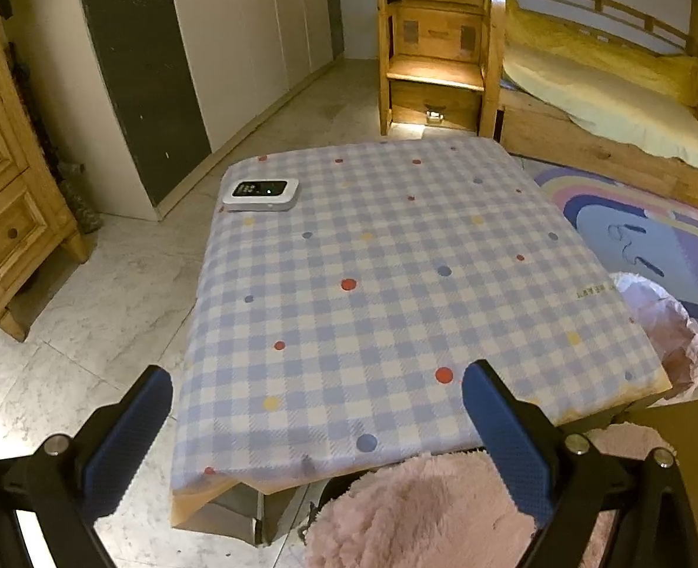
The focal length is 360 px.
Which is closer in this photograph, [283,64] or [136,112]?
[136,112]

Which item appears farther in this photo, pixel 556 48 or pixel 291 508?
pixel 556 48

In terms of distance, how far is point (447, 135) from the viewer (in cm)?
146.3

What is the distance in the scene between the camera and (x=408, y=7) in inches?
51.33

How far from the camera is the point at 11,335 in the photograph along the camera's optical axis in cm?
74.7

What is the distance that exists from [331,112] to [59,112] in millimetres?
1283

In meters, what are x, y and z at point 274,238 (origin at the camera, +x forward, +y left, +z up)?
(0.408, 0.086, 0.052)

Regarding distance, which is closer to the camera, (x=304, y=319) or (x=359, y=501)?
(x=359, y=501)

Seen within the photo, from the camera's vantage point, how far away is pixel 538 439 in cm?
7.2

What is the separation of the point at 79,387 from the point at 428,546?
3.038 ft

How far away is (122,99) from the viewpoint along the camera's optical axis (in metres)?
0.825

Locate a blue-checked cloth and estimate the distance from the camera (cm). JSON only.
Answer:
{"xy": [377, 296], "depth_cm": 34.4}

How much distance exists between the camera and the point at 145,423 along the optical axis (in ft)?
0.275

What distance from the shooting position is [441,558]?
16.9cm

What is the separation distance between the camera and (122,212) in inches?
46.00

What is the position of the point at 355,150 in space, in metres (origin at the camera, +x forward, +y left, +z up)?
(0.543, -0.013, 0.209)

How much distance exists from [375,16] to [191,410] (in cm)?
287.5

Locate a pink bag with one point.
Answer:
[668, 326]

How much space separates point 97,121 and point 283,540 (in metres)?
1.234
